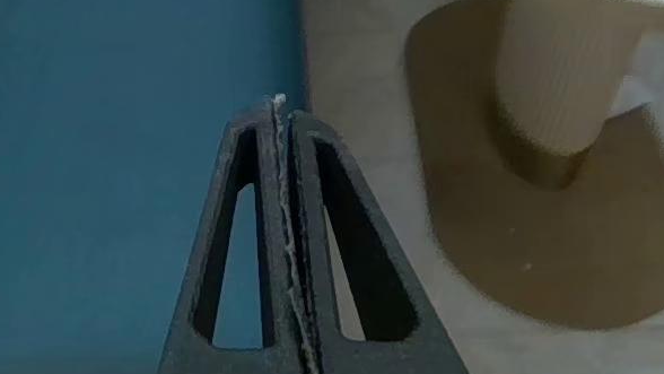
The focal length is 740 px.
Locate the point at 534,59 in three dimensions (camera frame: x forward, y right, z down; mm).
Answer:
(1080, 276, -180)

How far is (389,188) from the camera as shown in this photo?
1.203m

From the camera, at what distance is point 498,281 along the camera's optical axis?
3.617ft

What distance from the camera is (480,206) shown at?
1183 mm

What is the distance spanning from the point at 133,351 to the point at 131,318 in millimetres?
28

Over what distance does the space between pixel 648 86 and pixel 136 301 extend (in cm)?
105.2

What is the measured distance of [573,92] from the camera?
108.2 cm

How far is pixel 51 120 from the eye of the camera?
2.347 feet

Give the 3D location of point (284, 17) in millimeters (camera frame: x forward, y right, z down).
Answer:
(818, -56, -190)

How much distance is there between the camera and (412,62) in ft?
4.502

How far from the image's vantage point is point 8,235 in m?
0.629

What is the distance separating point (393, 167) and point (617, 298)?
36.7cm

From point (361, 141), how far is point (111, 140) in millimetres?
616

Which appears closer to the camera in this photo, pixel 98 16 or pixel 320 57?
pixel 98 16

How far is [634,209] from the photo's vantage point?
3.872 feet

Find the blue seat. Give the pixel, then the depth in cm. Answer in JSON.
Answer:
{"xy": [27, 192], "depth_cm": 66.0}

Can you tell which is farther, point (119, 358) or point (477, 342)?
point (477, 342)

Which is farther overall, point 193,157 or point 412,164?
point 412,164
